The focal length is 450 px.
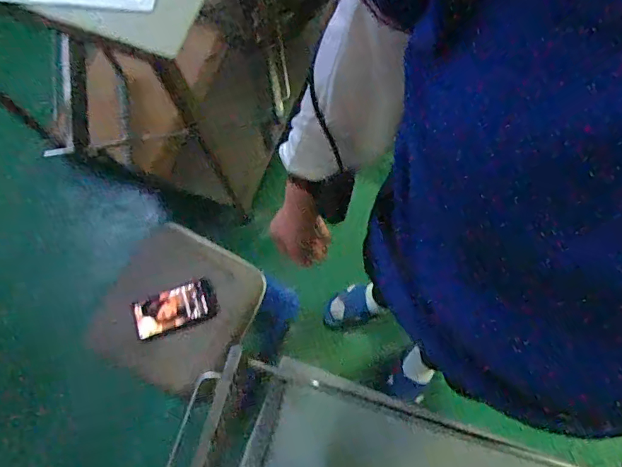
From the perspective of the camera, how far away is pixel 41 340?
0.846 metres

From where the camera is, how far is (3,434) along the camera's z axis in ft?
2.526

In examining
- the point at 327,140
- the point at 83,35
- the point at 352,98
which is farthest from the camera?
the point at 83,35

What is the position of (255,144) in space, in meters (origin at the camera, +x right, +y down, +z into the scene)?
(-0.136, -0.217, 1.100)

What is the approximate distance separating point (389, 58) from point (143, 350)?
761 millimetres

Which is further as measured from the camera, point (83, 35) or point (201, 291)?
point (201, 291)

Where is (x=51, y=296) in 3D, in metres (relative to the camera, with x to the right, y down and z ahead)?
(-0.509, 0.123, 0.883)

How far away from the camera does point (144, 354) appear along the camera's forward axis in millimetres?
894

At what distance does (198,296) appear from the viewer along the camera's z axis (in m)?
0.940

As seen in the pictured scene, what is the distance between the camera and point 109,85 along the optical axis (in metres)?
0.864

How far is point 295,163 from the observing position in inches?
19.29

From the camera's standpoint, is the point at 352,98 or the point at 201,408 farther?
the point at 201,408

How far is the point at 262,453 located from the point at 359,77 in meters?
0.694

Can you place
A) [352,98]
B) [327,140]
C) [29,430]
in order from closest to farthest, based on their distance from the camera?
[352,98] < [327,140] < [29,430]

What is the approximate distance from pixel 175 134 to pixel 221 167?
0.547ft

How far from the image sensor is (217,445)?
788 millimetres

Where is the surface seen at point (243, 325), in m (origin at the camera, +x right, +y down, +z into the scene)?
(-0.142, 0.193, 0.946)

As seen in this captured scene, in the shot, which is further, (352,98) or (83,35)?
(83,35)

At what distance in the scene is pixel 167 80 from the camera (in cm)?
82.3

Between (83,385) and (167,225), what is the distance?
1.196 feet

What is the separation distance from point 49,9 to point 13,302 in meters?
0.529

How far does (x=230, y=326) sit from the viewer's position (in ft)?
3.096

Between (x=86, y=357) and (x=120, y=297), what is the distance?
5.03 inches
